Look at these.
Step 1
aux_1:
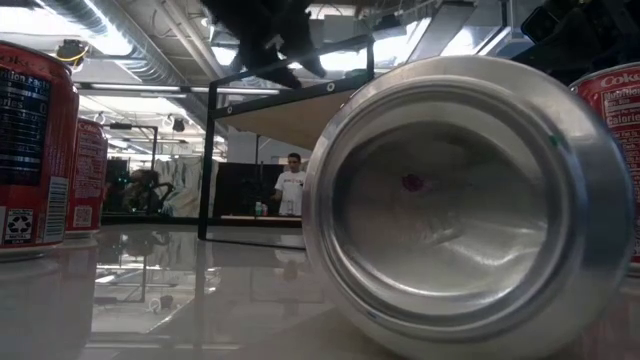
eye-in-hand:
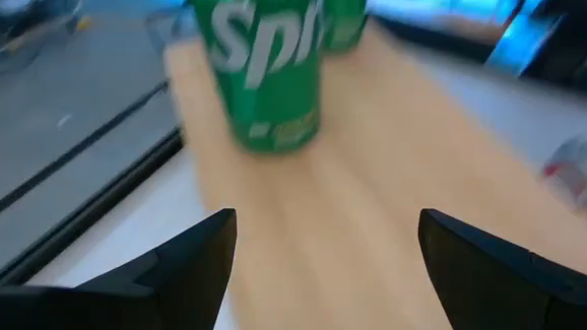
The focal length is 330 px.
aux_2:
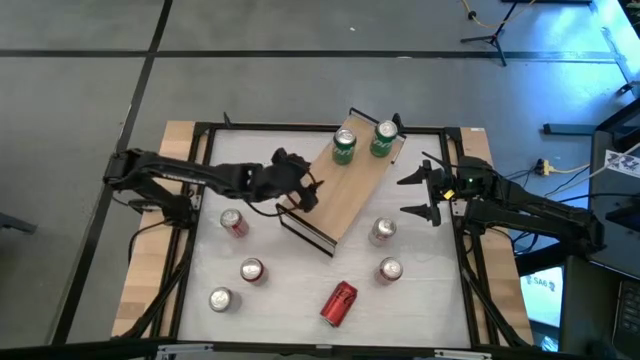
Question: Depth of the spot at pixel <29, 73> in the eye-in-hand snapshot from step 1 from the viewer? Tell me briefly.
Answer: 2061 mm from the camera.

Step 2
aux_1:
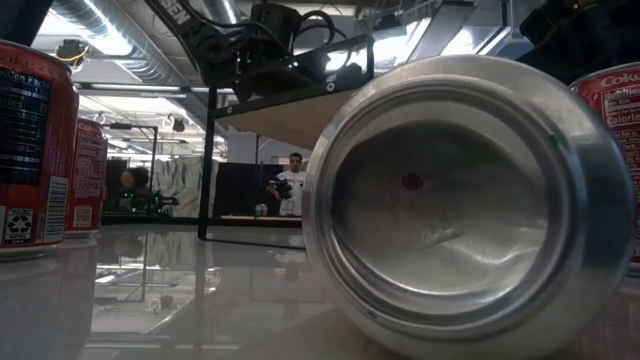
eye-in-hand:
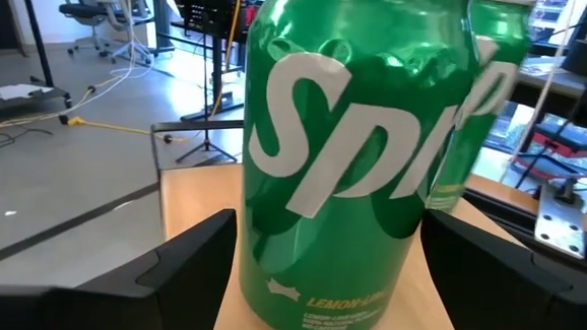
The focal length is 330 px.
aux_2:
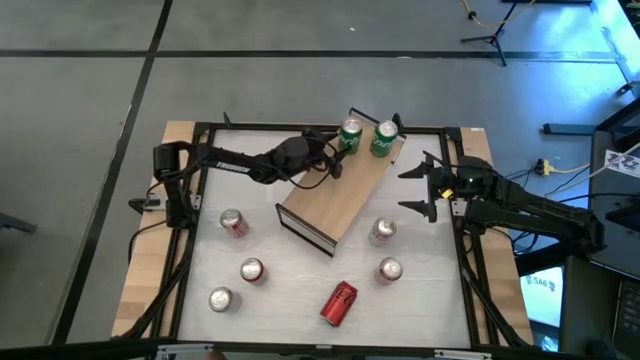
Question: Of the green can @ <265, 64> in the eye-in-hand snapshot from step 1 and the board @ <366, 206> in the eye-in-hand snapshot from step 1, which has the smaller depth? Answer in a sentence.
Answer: The green can sits closer.

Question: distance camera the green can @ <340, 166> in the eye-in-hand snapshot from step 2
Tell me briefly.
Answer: Roughly 86 mm from the viewpoint.

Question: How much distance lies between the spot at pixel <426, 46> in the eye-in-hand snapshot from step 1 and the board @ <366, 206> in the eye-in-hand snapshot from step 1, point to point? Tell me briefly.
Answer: Estimated: 445 mm.

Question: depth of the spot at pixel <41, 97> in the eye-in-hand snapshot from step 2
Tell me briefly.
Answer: Estimated at 2552 mm.

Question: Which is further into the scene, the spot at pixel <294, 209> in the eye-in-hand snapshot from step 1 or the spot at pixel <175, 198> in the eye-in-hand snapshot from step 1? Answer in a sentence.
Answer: The farther one is the spot at pixel <175, 198> in the eye-in-hand snapshot from step 1.

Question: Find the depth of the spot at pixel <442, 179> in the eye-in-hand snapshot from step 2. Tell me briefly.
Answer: Somewhere near 169 mm.

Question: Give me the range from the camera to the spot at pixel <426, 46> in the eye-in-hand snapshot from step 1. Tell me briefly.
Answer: Maybe 543 mm.

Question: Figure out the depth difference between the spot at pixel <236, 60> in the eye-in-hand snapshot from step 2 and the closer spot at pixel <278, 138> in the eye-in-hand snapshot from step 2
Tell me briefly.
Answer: Just about 3783 mm.

